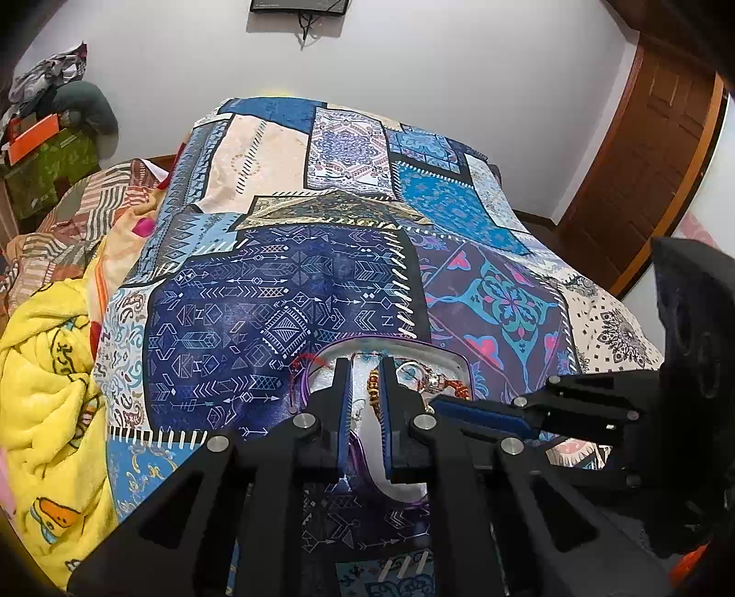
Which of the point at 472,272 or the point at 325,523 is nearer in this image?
the point at 325,523

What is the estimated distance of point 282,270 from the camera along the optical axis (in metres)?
0.200

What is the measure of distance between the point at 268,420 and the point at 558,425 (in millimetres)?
153

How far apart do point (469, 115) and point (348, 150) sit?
1.125 meters

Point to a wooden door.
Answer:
(643, 161)

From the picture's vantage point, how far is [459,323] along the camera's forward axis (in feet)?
0.719

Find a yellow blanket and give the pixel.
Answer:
(42, 368)

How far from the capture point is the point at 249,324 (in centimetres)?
16.8

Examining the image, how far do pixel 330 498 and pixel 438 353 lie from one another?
4.21 inches

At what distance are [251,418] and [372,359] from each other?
7.8 centimetres

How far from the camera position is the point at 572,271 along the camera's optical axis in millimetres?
383

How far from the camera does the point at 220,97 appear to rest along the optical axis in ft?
3.004

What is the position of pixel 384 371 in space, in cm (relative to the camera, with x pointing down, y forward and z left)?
(3.0, 10.9, -0.6)

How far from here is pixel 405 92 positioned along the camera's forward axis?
1097 millimetres

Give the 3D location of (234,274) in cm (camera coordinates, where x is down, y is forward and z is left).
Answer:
(-1.5, 19.0, 9.7)

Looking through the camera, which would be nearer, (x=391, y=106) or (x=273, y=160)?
(x=273, y=160)

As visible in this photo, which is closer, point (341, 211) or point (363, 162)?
point (341, 211)

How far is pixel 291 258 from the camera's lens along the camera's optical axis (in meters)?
0.208

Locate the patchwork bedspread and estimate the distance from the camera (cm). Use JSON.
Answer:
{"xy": [276, 299], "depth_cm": 18.4}

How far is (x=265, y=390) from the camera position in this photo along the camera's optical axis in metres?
0.146

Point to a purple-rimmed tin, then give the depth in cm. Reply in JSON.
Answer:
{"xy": [395, 347], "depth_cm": 16.7}

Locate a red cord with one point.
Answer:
(303,361)
